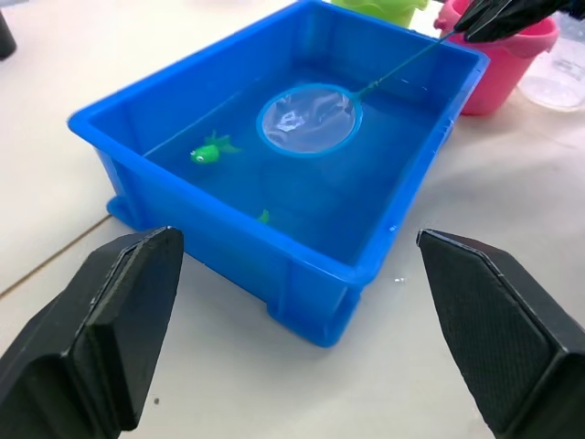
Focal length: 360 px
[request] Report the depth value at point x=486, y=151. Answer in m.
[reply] 0.354 m.
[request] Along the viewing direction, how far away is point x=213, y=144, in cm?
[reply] 27.5 cm.
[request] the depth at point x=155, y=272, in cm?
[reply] 7.6 cm.
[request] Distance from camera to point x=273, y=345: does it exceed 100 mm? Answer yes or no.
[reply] Yes.
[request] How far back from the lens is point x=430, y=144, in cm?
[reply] 21.9 cm.
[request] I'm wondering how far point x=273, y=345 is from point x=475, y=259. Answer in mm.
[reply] 153 mm.
